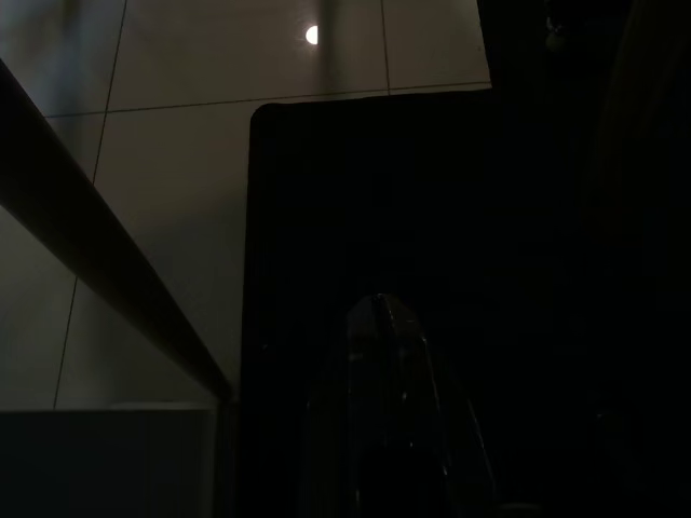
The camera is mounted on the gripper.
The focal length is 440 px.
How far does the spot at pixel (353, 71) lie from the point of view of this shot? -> 89.9 cm
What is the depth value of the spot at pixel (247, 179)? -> 82.9 cm
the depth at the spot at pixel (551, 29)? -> 77.6 cm
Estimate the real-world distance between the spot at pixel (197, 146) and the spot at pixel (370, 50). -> 40.8 cm
